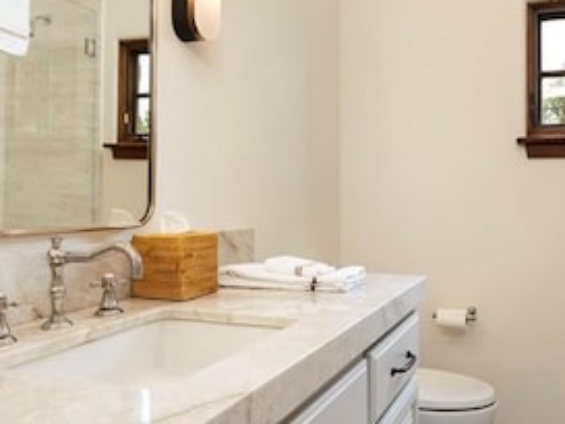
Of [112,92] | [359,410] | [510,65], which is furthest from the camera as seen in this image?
[510,65]

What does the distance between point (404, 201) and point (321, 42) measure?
788 mm

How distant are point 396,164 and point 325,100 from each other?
16.7 inches

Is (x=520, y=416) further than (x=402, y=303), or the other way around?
(x=520, y=416)

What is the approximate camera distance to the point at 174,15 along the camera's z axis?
1.59m

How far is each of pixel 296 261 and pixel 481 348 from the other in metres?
1.25

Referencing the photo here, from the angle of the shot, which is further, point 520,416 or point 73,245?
point 520,416

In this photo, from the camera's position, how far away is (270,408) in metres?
0.80

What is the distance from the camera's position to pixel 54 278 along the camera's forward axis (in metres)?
1.17

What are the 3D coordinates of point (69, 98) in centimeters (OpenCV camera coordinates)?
(-45, -25, 131)

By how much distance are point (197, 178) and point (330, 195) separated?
3.34 feet

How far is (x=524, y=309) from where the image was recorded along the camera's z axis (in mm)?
2374

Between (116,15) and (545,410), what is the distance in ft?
7.02

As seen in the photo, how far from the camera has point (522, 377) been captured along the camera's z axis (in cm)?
238

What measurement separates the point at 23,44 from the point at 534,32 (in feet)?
6.50

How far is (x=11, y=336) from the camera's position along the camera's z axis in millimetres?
1046

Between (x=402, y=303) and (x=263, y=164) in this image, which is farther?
(x=263, y=164)

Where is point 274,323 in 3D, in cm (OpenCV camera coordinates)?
(-1, 22, 118)

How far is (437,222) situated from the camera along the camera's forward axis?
253 centimetres

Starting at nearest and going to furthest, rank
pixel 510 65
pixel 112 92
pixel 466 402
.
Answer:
1. pixel 112 92
2. pixel 466 402
3. pixel 510 65

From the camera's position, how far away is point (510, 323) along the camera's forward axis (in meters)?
2.40

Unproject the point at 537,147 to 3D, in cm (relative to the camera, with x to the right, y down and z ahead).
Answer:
(104, -26, 231)

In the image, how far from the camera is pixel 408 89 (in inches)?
101
